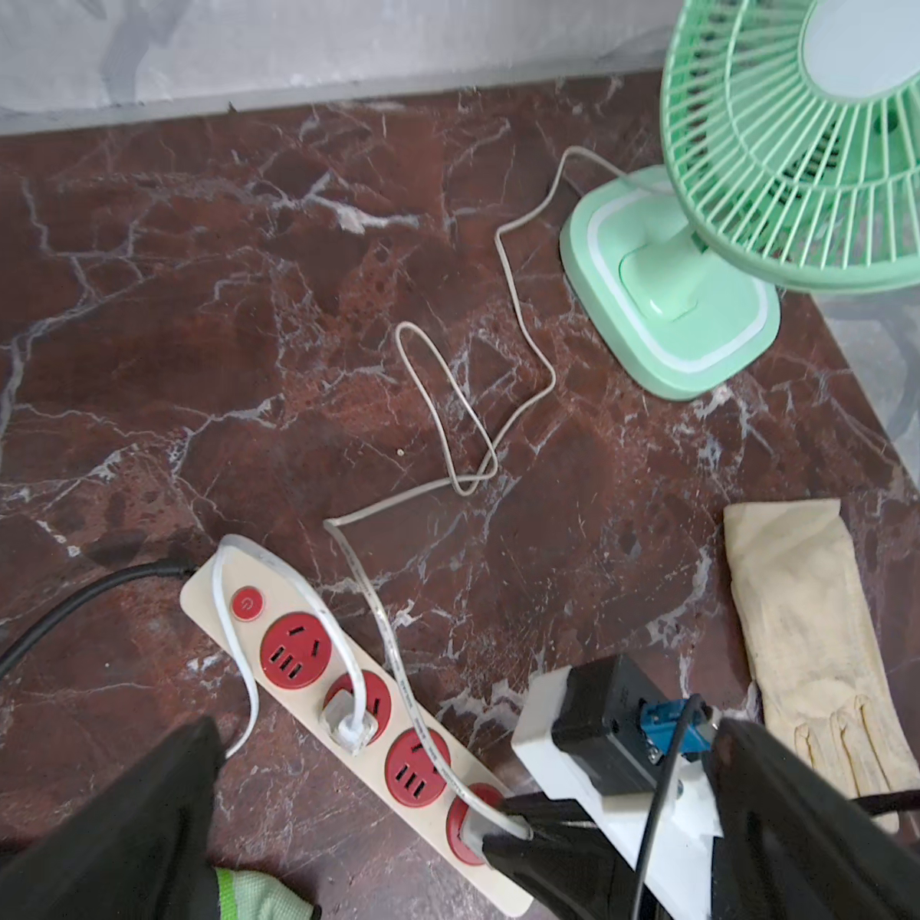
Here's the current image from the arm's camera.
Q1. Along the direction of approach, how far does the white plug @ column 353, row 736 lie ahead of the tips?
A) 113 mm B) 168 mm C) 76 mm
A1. A

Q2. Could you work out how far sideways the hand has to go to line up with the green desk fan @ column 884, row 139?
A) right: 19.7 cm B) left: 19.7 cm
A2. A

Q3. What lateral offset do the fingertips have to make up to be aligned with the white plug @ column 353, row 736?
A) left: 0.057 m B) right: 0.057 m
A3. A

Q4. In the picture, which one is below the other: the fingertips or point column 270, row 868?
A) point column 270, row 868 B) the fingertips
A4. A

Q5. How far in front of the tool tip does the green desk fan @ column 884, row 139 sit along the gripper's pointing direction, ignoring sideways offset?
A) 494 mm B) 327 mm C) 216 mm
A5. C

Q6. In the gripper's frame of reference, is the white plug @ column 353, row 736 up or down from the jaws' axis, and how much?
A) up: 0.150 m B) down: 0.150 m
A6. B

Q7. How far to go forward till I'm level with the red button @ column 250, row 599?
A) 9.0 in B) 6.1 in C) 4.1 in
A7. B

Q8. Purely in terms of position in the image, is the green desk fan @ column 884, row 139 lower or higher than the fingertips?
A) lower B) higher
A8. B

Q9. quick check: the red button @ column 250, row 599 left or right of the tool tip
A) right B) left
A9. B

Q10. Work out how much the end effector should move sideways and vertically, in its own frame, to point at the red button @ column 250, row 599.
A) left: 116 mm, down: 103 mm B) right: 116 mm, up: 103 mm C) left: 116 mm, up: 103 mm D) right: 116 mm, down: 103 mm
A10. A

